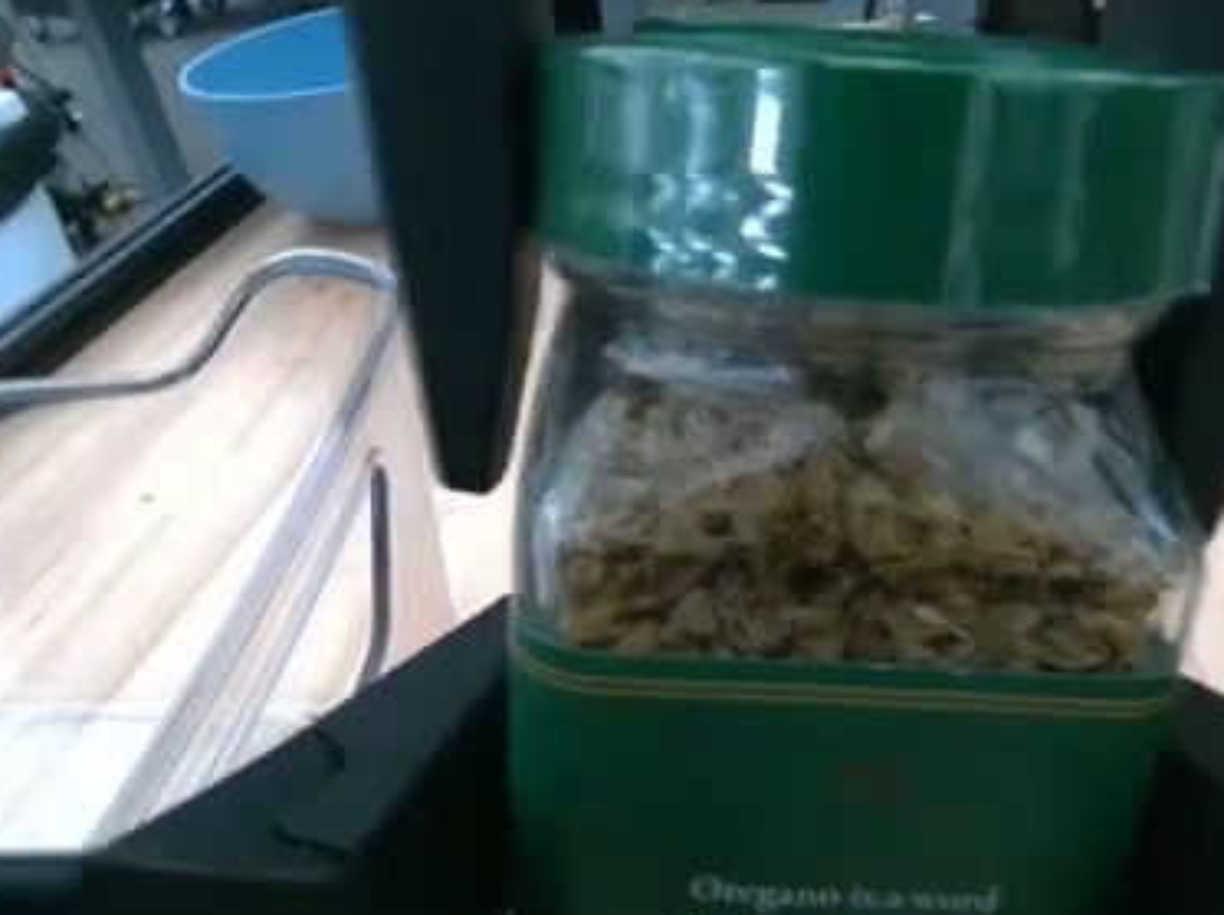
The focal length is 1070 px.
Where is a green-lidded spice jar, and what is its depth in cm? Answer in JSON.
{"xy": [861, 552], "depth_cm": 6.3}
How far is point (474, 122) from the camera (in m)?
0.073
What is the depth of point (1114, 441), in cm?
6.7
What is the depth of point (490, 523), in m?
0.283
